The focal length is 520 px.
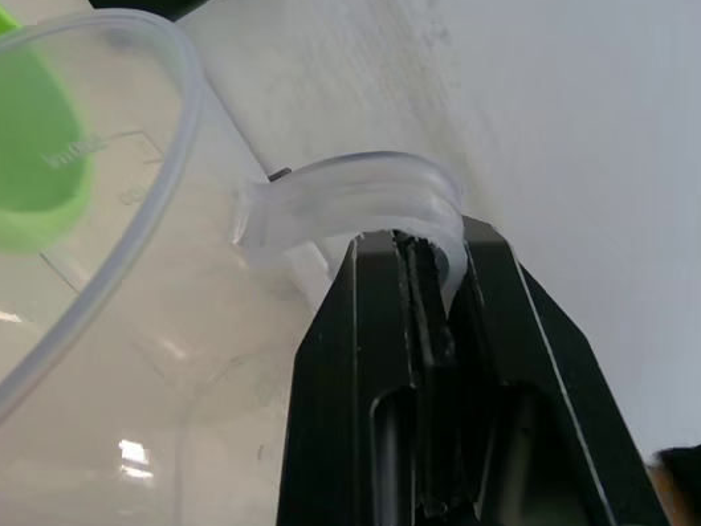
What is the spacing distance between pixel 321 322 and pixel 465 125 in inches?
24.39

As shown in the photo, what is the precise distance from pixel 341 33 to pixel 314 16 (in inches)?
1.41

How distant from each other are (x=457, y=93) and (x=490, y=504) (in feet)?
2.01

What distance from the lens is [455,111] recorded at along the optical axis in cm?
63.4

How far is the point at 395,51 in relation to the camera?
2.016 ft

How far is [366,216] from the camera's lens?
3.02 inches

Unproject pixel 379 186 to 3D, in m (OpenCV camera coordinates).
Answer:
(0.004, -0.011, 0.077)

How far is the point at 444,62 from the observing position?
1.978ft

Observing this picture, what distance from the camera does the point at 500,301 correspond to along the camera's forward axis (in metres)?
0.07

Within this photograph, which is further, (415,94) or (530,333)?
(415,94)

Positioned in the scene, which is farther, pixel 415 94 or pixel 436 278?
pixel 415 94

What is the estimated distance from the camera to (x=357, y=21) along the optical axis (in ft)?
1.97

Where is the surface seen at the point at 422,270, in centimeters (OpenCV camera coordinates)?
(1.0, 0.1, 7.1)

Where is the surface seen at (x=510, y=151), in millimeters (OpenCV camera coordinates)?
(201, -139, 636)

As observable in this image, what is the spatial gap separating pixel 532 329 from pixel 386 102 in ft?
2.06

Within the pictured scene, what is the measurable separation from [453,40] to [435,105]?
8.3 cm

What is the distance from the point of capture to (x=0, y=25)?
218 millimetres

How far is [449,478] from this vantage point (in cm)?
6.8

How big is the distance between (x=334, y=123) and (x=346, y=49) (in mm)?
96

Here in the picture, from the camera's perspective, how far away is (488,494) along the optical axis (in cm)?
6.5
